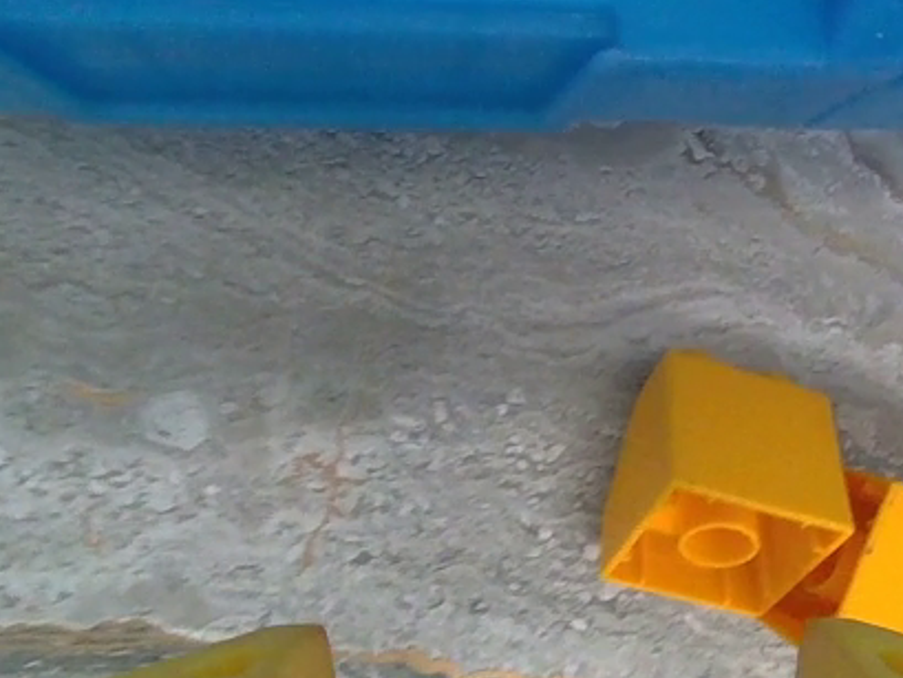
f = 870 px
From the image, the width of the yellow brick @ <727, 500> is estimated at 40 mm.
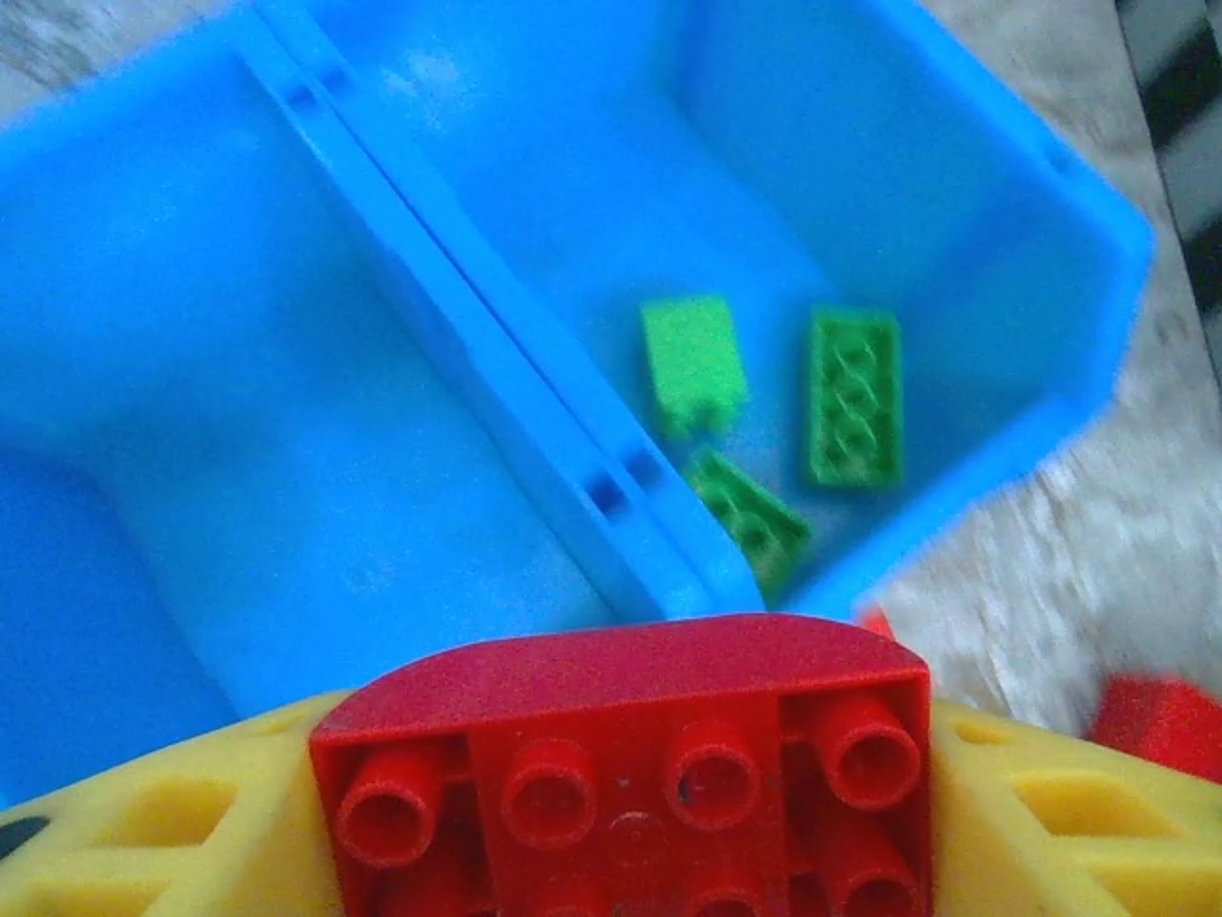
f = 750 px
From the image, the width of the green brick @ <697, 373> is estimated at 32 mm.
